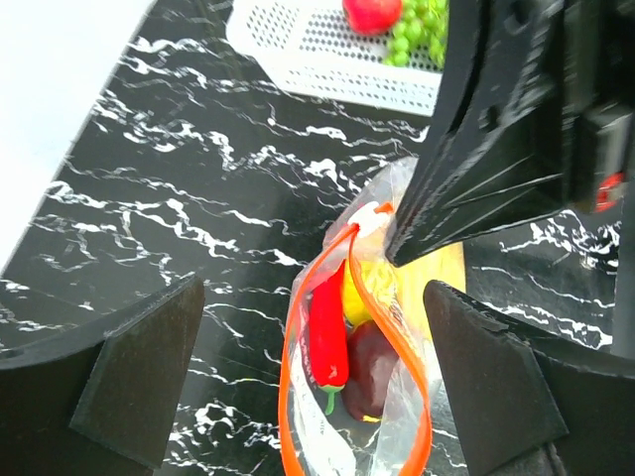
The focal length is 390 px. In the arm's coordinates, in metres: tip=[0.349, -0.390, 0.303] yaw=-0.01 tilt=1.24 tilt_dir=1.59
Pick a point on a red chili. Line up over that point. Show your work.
Red chili: pixel (327, 332)
Going straight down, the gripper lands at: (336, 345)
Gap right in the picture ≈ -0.007 m
Gap up in the picture ≈ 0.009 m
Picture right, in the arm's axes = (cos(yaw), sin(yaw)) = (cos(-0.01), sin(-0.01)) = (1.000, -0.010)
Picture up, in the arm's axes = (-sin(yaw), cos(yaw)) = (0.010, 1.000)
Move = gap right × picture right + gap up × picture up = -0.007 × (1.000, -0.010) + 0.009 × (0.010, 1.000) = (-0.007, 0.009) m
Target = tip + move = (0.349, -0.390) + (-0.007, 0.009) = (0.342, -0.381) m
Length of the move = √((-0.007)² + 0.009²) = 0.011 m
Lined up already (within 0.02 m)? 0.011 < 0.02, so yes
